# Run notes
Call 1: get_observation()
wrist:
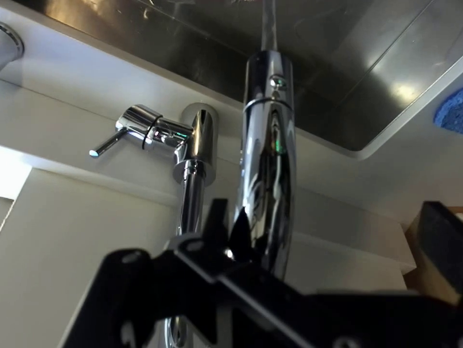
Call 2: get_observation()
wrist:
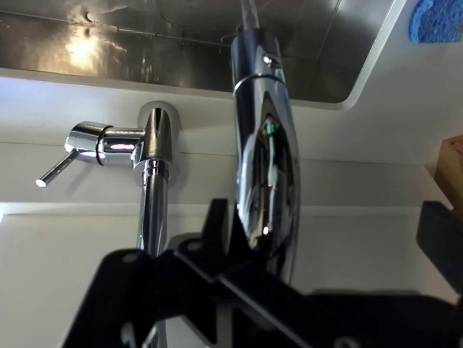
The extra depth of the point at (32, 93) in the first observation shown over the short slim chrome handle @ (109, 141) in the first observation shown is 2.7 in.
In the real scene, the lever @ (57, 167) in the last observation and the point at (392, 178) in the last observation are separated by 19.7 in, point to point.
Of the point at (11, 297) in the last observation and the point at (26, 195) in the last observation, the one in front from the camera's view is the point at (11, 297) in the last observation.
